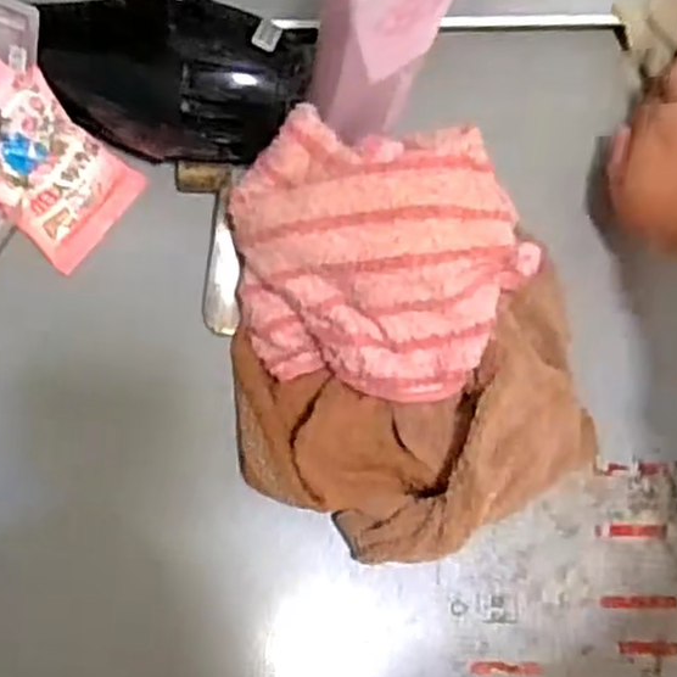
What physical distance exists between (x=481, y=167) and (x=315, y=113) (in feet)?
0.306

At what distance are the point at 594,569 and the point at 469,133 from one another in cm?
25.6

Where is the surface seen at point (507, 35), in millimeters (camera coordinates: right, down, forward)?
(103, -193, 602)

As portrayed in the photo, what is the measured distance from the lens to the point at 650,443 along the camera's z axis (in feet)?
1.747

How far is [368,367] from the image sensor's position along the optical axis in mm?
462

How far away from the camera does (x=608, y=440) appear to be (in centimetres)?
53.5

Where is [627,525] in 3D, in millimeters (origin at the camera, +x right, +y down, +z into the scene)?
(165, 112, 514)

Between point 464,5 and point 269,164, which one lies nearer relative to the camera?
point 269,164

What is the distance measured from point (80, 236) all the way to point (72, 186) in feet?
0.101

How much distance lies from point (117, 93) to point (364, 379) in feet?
0.731

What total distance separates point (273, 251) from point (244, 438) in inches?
4.23

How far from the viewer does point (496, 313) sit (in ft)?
1.538

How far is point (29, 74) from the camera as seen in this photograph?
1.566ft

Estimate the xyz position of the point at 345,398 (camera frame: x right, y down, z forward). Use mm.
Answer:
(2, 34, 464)

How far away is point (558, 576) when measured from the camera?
0.500 meters

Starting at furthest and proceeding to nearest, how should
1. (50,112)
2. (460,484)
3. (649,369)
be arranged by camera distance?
(649,369), (50,112), (460,484)

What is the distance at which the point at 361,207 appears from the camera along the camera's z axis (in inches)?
17.61

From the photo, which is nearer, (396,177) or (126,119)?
(396,177)

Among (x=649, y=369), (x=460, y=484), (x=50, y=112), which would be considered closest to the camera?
(x=460, y=484)

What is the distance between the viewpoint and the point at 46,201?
0.497 meters

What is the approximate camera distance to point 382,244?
44.3 centimetres

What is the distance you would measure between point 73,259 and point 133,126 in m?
0.088
